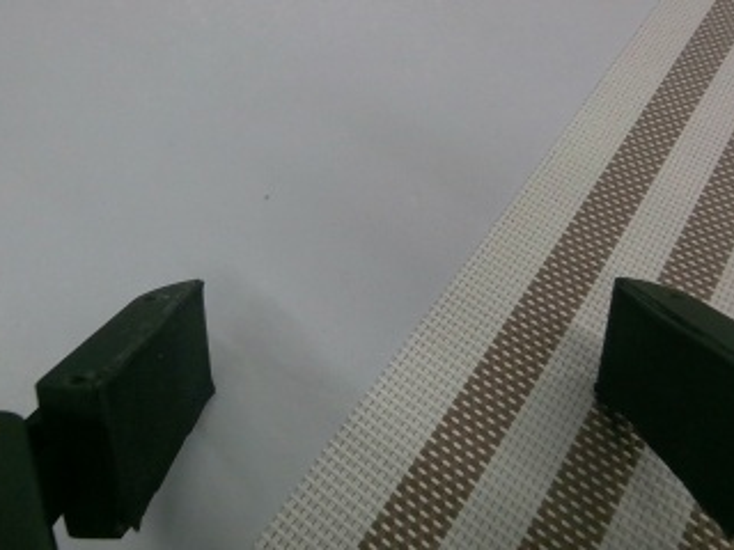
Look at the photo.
[request] What is the distance between the camera and the cloth at (547, 324)? Give it in cm. Round it. Leave out the unit.
[reply] 11
[request] What is the distance between the camera and the mat at (613, 241)? Give it in cm. Round it. Leave out the unit.
[reply] 12
[request] What is the distance between the camera and pixel (668, 88)? Give it in cm. Round it. Leave out the unit.
[reply] 14
[request] What is the distance between the camera and pixel (168, 507)? Give it in cm. Round it. Leave out the unit.
[reply] 9
